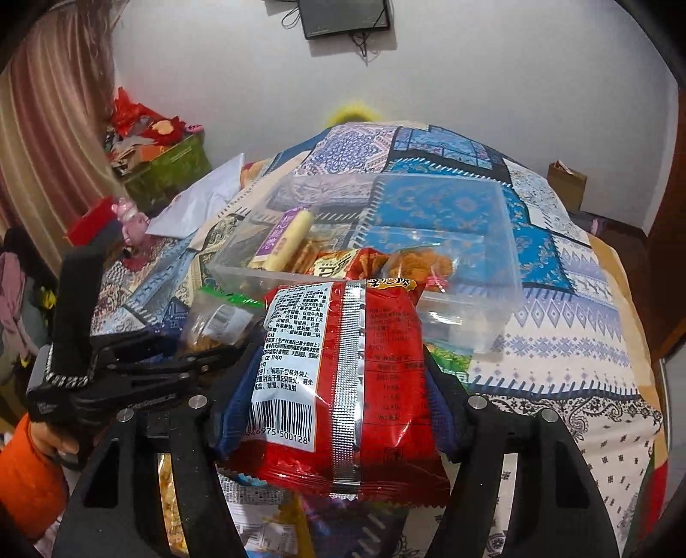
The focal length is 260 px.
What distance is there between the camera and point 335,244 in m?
0.316

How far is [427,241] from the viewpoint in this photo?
285 millimetres

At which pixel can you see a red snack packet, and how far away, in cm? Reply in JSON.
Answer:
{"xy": [343, 378], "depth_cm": 8.8}

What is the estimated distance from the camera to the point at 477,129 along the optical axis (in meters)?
1.010

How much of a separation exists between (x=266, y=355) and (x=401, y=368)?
5.1 cm

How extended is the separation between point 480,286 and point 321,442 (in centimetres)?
22.1

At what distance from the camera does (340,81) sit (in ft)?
3.347

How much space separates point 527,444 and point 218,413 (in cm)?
9.8

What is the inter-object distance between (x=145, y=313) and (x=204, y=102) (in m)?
1.524

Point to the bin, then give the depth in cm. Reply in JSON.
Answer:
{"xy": [489, 309], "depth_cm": 14.3}

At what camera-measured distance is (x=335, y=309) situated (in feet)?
0.363

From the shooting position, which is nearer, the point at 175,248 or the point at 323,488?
the point at 323,488

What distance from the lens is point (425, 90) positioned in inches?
37.41

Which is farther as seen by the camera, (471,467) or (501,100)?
(501,100)

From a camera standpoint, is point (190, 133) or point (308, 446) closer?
point (308, 446)

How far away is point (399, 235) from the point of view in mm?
301

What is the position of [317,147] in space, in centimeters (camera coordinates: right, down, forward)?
(-3.8, -28.5, 50.1)

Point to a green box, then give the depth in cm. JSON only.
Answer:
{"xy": [172, 168], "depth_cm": 120.8}

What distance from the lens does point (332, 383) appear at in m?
0.086

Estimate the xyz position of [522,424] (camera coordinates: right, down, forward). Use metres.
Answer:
(0.061, 0.045, 0.061)
